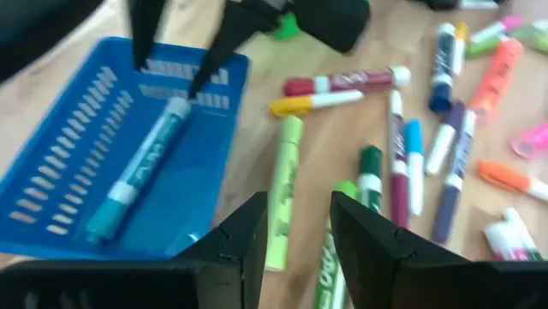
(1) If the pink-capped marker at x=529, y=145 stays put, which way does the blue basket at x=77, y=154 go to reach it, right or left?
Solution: Right
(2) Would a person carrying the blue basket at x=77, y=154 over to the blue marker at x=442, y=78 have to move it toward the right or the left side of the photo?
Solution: Right
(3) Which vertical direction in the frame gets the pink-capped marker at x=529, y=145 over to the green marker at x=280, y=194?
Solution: Down
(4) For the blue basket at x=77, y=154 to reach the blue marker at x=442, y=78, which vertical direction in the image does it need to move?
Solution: Up
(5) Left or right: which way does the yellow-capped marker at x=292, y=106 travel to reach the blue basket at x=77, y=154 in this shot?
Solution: Left
